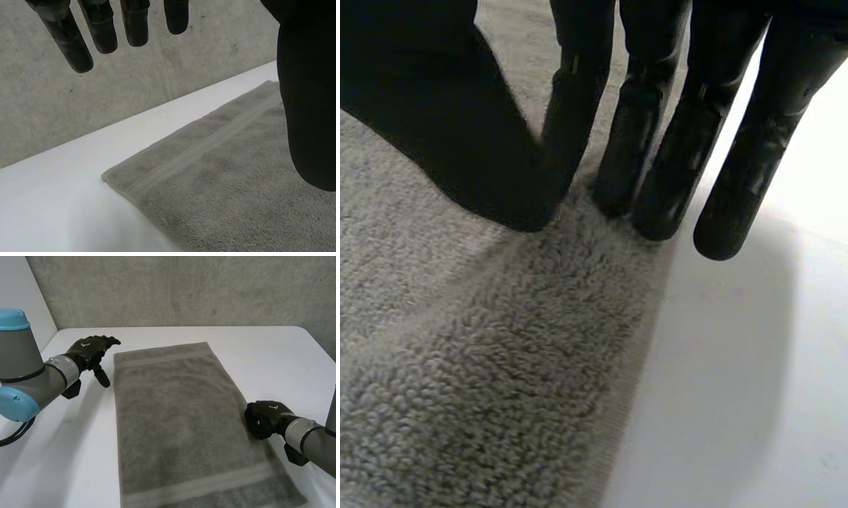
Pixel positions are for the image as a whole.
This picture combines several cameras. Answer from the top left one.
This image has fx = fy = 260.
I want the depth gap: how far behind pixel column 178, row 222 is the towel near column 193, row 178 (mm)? 59
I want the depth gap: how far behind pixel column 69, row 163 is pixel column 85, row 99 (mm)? 105
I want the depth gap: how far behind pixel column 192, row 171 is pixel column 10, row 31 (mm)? 177
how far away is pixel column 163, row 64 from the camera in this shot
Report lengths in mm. 631
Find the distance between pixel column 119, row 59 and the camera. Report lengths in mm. 590
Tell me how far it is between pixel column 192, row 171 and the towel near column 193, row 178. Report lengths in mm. 14
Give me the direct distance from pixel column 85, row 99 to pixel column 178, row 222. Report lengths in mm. 408
